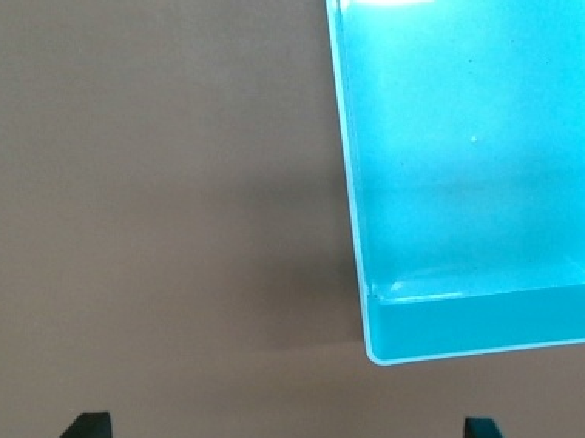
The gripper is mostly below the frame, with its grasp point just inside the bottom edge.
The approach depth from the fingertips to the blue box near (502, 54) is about 37.4 centimetres.
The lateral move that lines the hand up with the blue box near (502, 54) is 16.2 centimetres to the right.
